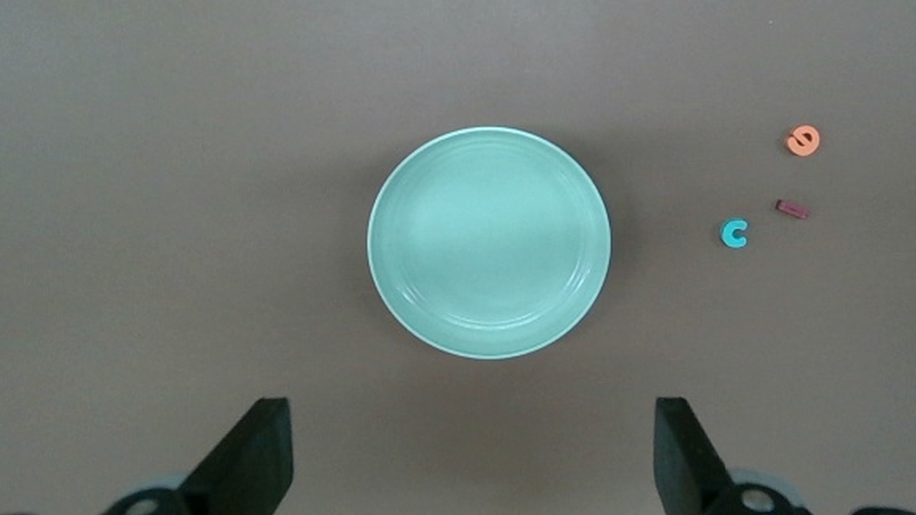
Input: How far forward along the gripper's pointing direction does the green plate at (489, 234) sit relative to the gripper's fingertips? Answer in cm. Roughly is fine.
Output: 36 cm
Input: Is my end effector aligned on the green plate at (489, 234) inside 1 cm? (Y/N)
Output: N
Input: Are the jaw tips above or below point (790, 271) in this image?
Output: below
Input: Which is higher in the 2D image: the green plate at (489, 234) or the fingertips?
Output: the green plate at (489, 234)
